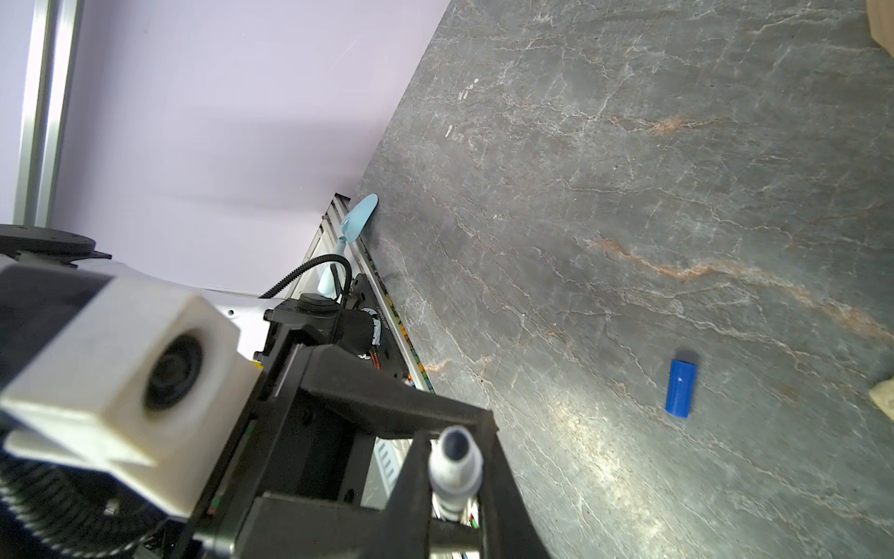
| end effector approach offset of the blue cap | 9.8cm. |
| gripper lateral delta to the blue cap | Right 15.7cm. |
